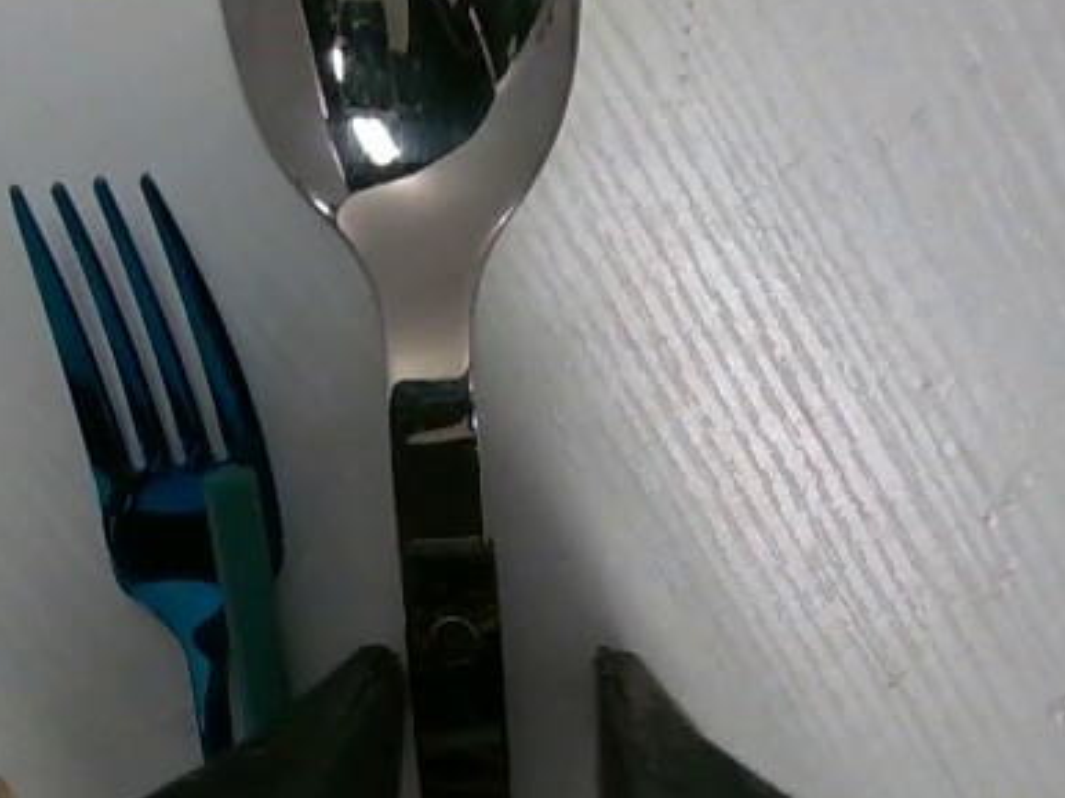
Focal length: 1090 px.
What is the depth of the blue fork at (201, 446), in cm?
14.1
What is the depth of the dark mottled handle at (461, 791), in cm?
13.9
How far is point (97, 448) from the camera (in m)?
0.142
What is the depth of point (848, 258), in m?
0.142
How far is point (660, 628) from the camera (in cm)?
15.1
